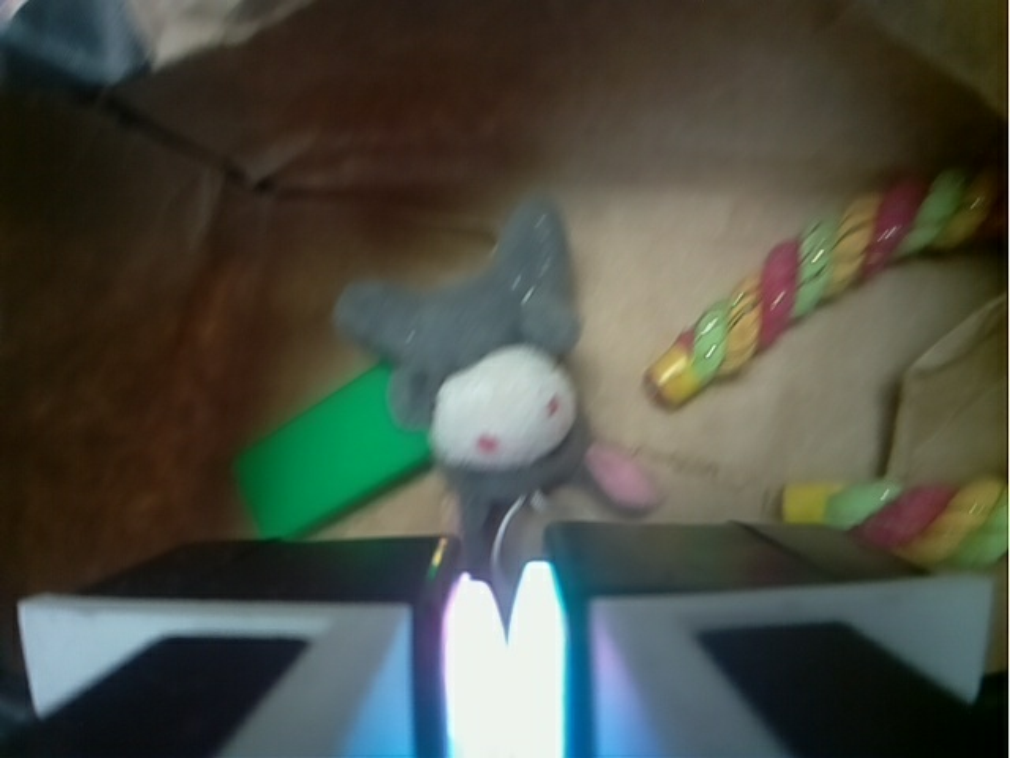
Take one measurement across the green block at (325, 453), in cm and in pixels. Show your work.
Physical span ≈ 3.2 cm
Edges: (303, 412), (354, 504)
Span in the image = √((354 - 303)² + (504 - 412)²) = 105 px
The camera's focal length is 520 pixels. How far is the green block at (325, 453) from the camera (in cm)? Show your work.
Depth = focal length · physical span / span in the image = 520 · 3.2 / 105 = 15.8 cm
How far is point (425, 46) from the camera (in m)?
0.12
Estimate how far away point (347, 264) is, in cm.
16.5
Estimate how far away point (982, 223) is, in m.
0.11
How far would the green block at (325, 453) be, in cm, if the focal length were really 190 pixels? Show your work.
Depth = focal length · physical span / span in the image = 190 · 3.2 / 105 = 5.8 cm
